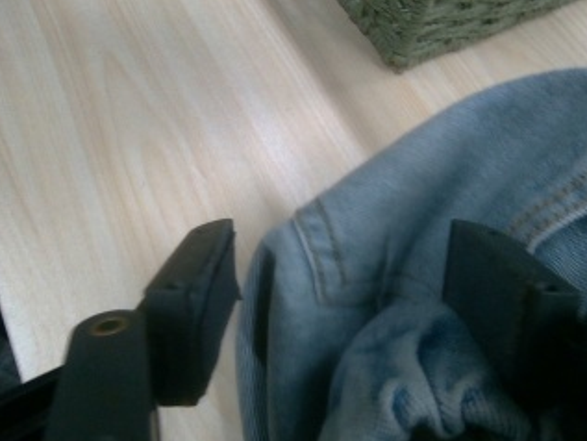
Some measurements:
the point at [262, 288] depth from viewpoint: 128 millimeters
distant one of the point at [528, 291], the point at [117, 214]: the point at [117, 214]
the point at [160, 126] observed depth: 168 millimeters
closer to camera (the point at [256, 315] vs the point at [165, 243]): the point at [256, 315]
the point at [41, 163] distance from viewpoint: 156 millimeters
